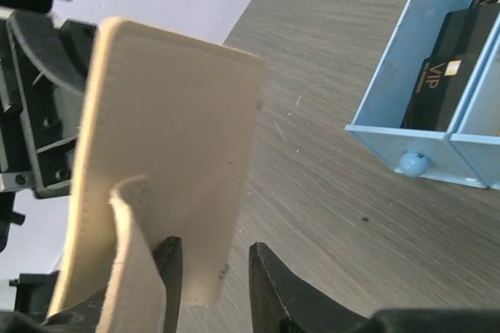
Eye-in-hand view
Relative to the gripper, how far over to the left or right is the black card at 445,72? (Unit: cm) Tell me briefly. Should be 17.2 centimeters to the right.
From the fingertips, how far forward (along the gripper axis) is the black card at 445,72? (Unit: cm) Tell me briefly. Approximately 18.3 centimeters.
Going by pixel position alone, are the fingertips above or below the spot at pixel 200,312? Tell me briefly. In the photo, the fingertips are above the spot at pixel 200,312.
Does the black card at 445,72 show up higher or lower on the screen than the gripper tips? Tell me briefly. The black card at 445,72 is higher in the photo.
